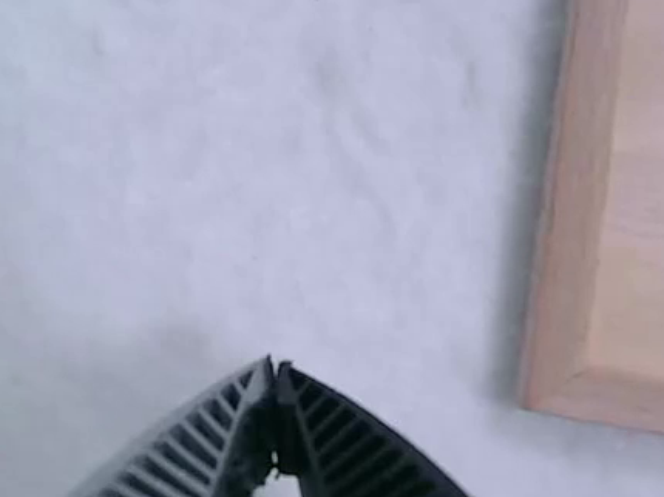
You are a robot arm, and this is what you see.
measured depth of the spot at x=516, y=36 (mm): 136
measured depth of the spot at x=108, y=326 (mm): 136
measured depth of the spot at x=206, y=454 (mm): 105
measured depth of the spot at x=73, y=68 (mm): 141
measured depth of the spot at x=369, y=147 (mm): 137
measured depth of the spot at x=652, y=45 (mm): 136
